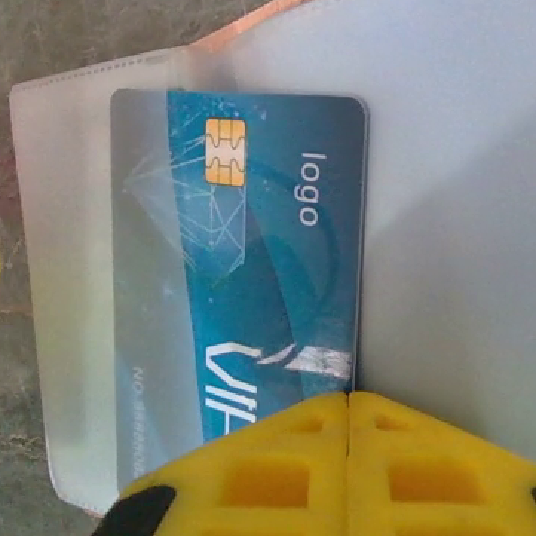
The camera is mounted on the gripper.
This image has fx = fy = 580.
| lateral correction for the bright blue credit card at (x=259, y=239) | Left |
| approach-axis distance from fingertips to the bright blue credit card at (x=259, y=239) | 13 mm |
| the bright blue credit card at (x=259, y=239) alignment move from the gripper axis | Left 15 mm, up 26 mm |
